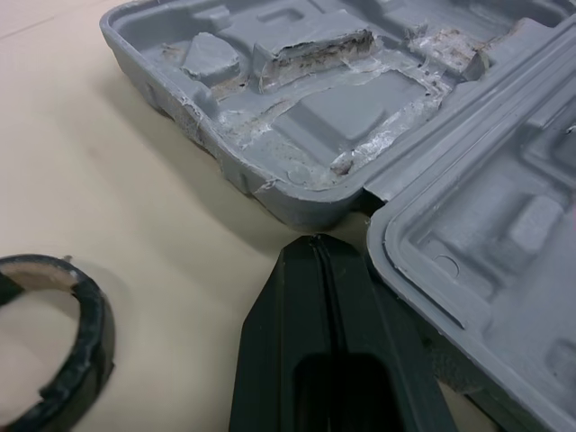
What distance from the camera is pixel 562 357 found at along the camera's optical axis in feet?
0.27

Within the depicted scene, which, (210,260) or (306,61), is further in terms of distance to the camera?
(306,61)

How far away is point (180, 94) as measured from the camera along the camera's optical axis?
0.338 feet

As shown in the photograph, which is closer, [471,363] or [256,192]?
[471,363]

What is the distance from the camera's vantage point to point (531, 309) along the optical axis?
0.09 m

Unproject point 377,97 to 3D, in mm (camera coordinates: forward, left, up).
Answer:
(127, -34, 43)

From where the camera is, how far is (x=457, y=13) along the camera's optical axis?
0.17 metres

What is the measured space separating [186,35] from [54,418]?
0.13 m

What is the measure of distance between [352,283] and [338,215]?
1.11 inches

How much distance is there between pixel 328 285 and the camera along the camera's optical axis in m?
0.07

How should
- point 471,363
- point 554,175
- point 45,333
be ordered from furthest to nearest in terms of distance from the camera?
point 554,175
point 45,333
point 471,363

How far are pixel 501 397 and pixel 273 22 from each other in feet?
0.51

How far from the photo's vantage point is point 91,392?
2.97 inches

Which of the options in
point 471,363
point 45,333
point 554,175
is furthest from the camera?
point 554,175

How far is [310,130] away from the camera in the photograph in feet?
0.38

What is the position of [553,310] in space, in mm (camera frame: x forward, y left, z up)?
(89, -69, -24)

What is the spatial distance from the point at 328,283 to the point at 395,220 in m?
0.02

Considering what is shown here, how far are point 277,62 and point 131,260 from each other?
0.271 ft

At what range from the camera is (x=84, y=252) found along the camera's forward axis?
9.9 cm

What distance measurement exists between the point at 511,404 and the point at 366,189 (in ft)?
0.17

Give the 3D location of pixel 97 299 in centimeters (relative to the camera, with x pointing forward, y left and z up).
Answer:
(8.2, 4.4, -1.9)

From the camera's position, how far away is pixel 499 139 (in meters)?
0.10

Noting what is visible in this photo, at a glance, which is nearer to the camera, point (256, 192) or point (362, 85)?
point (256, 192)
